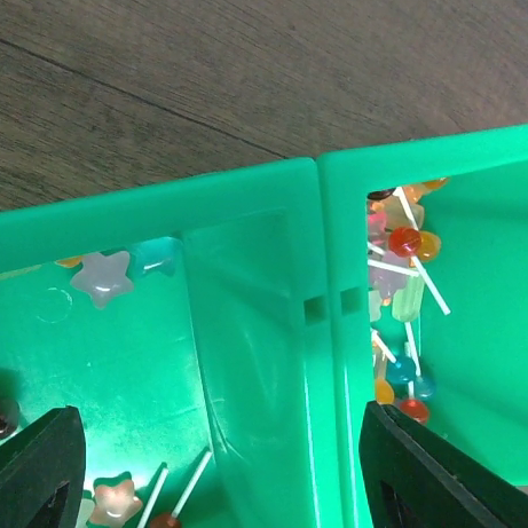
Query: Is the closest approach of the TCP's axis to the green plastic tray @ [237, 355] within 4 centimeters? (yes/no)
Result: yes
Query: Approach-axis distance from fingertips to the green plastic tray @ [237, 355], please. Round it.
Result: The forward distance from the fingertips along the gripper's pointing direction to the green plastic tray @ [237, 355] is 2 inches.
